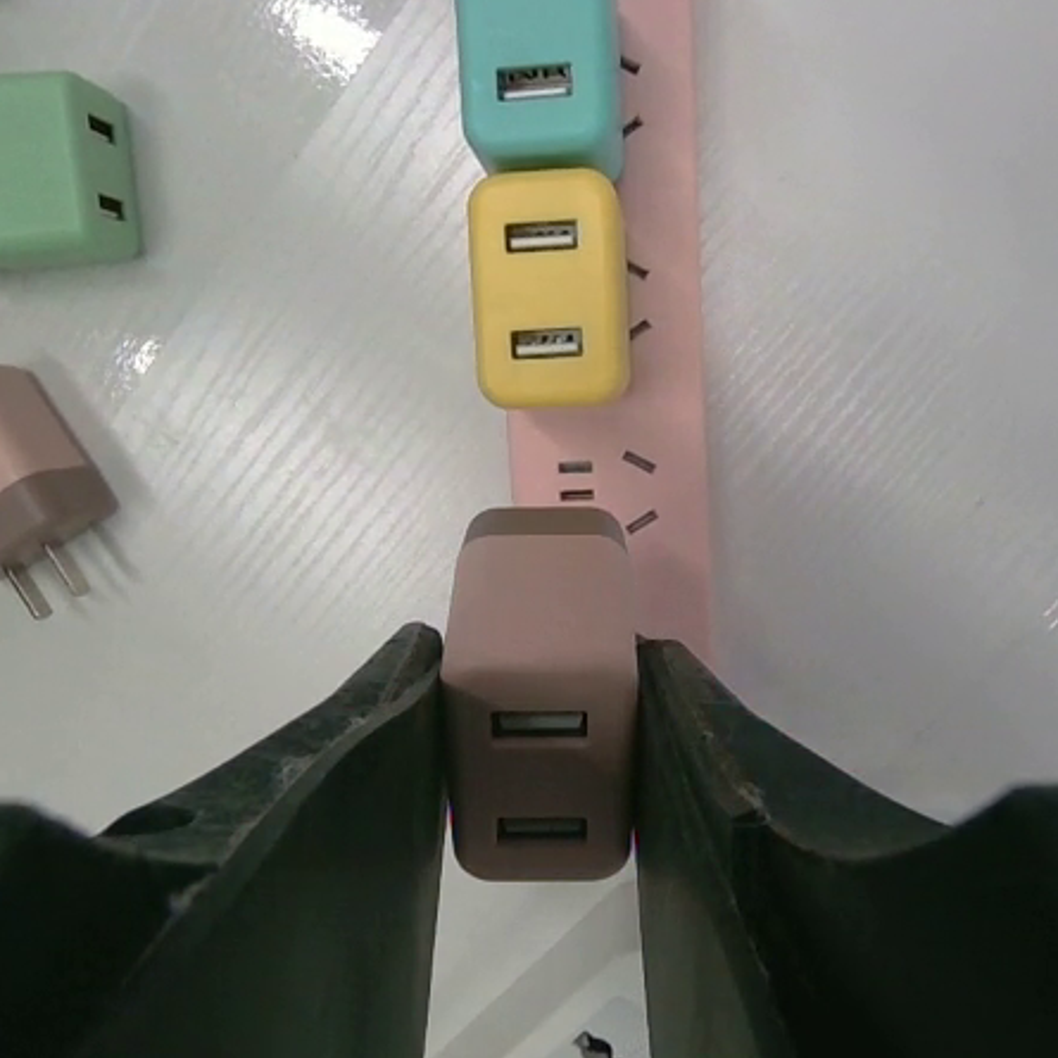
- farther item, the yellow plug at pixel (545, 229) vs the pale-pink power strip: The pale-pink power strip.
- width of the yellow plug at pixel (545, 229) in scene: 1 inch.
